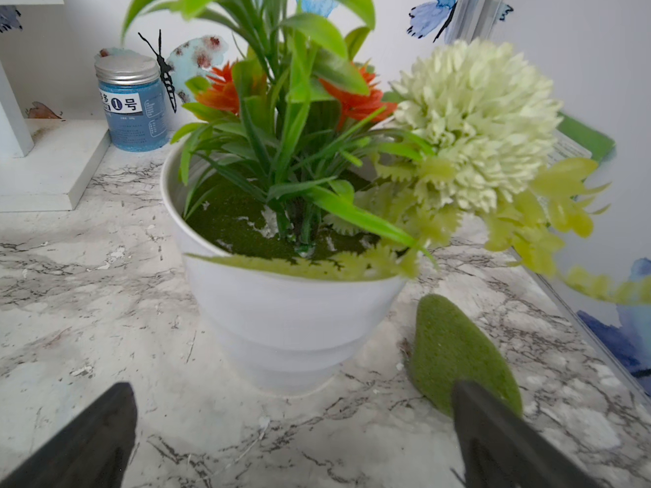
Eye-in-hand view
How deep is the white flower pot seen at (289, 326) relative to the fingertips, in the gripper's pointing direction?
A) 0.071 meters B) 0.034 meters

B) 0.034 meters

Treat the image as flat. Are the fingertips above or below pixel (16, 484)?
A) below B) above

B) above

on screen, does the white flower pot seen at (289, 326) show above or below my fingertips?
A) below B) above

B) above

